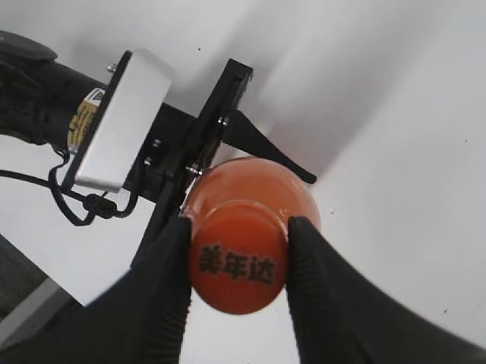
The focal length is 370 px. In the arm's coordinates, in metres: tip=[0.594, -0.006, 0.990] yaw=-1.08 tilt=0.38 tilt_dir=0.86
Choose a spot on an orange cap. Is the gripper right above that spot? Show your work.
Orange cap: pixel (237, 257)
Spot straight below the gripper: (241, 246)
Gap right in the picture ≈ 0.002 m
Gap up in the picture ≈ 0.002 m
Picture right, in the arm's axes = (cos(yaw), sin(yaw)) = (cos(-1.08), sin(-1.08)) = (0.471, -0.882)
Picture up, in the arm's axes = (-sin(yaw), cos(yaw)) = (0.882, 0.471)
Move = gap right × picture right + gap up × picture up = 0.002 × (0.471, -0.882) + 0.002 × (0.882, 0.471) = (0.003, -0.001) m
Target = tip + move = (0.594, -0.006) + (0.003, -0.001) = (0.597, -0.007) m
Length of the move = √(0.003² + (-0.001)²) = 0.003 m
Lined up (within 0.02 m)? 0.003 < 0.02, so yes
